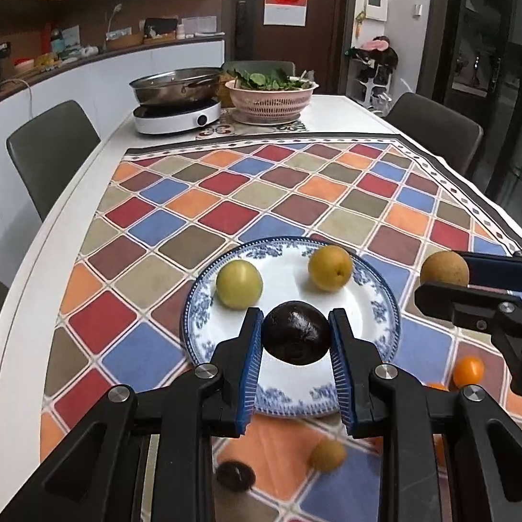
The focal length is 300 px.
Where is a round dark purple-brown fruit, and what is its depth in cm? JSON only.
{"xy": [297, 339], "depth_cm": 10.8}
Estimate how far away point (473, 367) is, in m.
0.224
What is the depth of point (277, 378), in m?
0.237
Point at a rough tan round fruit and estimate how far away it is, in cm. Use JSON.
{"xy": [444, 269], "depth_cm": 12.8}
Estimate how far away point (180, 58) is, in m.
1.461
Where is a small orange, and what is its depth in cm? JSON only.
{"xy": [468, 370], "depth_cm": 22.3}
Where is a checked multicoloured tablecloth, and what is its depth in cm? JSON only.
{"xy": [251, 204], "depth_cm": 44.8}
